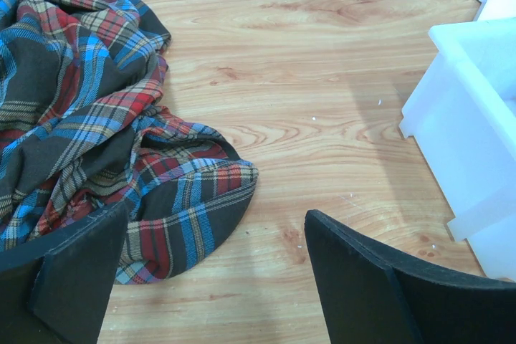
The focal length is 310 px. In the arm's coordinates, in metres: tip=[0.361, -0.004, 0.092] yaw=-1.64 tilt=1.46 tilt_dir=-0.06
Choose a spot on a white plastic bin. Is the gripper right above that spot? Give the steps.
White plastic bin: pixel (459, 107)
Going straight down, the gripper lands at: (226, 265)
Offset right in the image ≈ 0.158 m
Offset up in the image ≈ 0.085 m
Image right, in the arm's axes = (cos(yaw), sin(yaw)) = (cos(-1.64), sin(-1.64)) = (-0.069, -0.998)
Image up, in the arm's axes = (-sin(yaw), cos(yaw)) = (0.998, -0.069)
Move = offset right × image right + offset up × image up = 0.158 × (-0.069, -0.998) + 0.085 × (0.998, -0.069) = (0.074, -0.164) m
Target = tip + move = (0.361, -0.004) + (0.074, -0.164) = (0.435, -0.168) m
Distance to move = √(0.074² + (-0.164)²) = 0.180 m
Lined up (within 0.02 m)? 0.180 ≥ 0.02, so no
